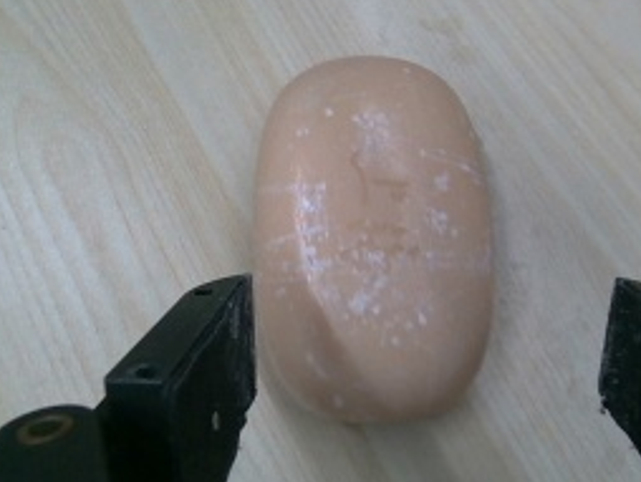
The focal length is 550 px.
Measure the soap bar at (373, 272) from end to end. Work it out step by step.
Physical size: about 8.9 cm
Edges: (365, 56), (379, 419)
Size in the image = sqrt((379 - 365)^2 + (419 - 56)^2) = 363 px
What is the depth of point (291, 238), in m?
0.12
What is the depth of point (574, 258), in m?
0.15
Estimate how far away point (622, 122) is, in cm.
16.3
